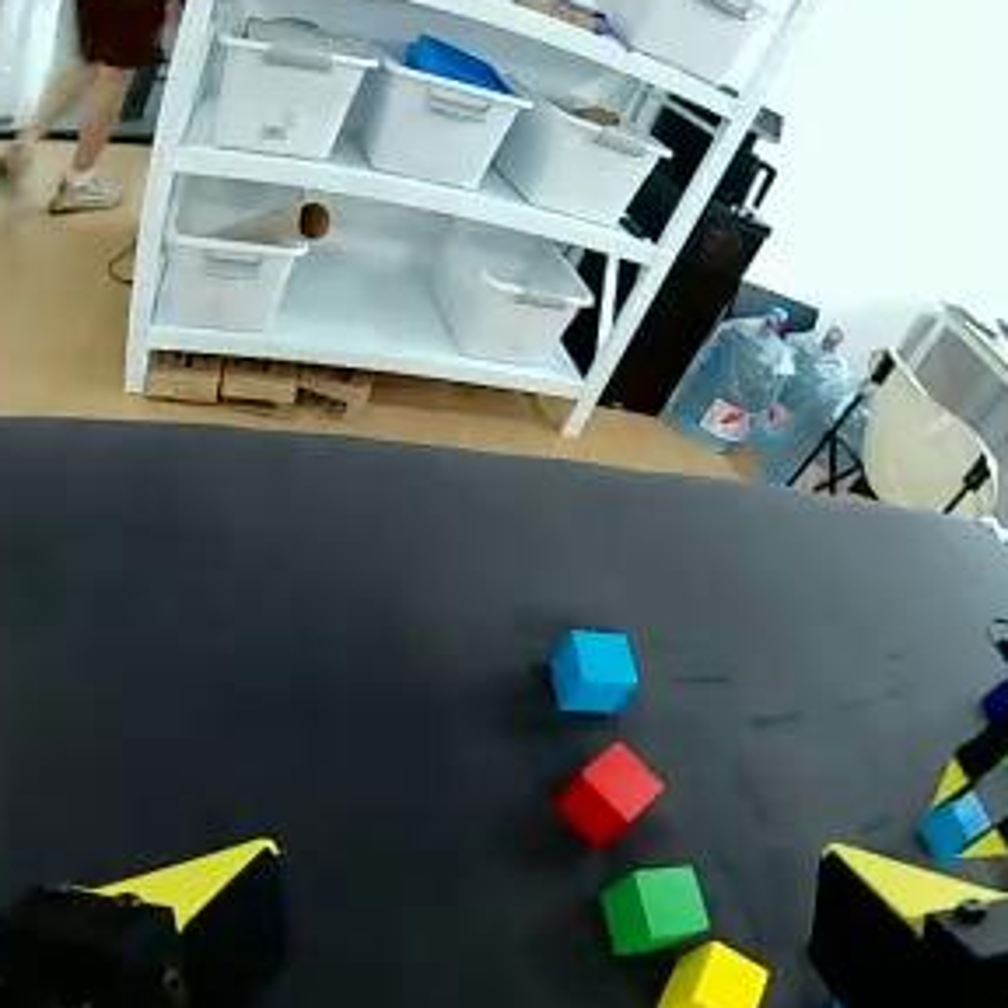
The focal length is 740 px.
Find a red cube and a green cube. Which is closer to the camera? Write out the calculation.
Red cube: at (610, 789), depth ≈ 30.3 cm
Green cube: at (649, 904), depth ≈ 27.2 cm
Depths: 27.2 < 30.3
Closer: green cube
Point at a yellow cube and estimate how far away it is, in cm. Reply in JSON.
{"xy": [712, 992], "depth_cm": 25.3}
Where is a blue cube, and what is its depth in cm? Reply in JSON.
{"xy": [596, 666], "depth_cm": 35.0}
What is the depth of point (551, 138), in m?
1.301
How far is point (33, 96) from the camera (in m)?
1.898
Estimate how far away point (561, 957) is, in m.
0.273
